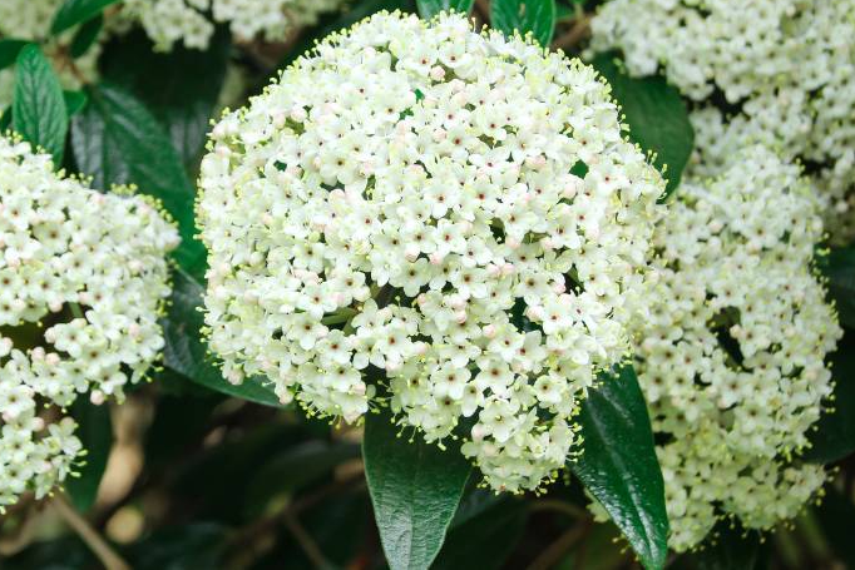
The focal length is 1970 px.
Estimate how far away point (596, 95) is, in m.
0.42
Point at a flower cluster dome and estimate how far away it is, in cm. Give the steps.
Pixel: (428, 236)
Edge pixels: (213, 134), (627, 333)
Apparent size = √((627 − 213)² + (333 − 134)²) = 459 px
Real size ≈ 9.3 cm
Distance = focal length × real size / apparent size = 1970 × 9.3 / 459 = 39.9 cm
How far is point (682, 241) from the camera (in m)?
0.44
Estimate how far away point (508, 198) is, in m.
0.39
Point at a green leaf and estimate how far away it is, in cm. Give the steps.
Pixel: (134, 159)
Edge pixels: (89, 87), (204, 269)
Apparent size = √((204 − 89)² + (269 − 87)²) = 215 px
Real size ≈ 5.4 cm
Distance = focal length × real size / apparent size = 1970 × 5.4 / 215 = 49.5 cm
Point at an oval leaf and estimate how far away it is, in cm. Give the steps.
Pixel: (652, 118)
Edge pixels: (611, 54), (685, 169)
Apparent size = √((685 − 611)² + (169 − 54)²) = 137 px
Real size ≈ 3.2 cm
Distance = focal length × real size / apparent size = 1970 × 3.2 / 137 = 46.0 cm
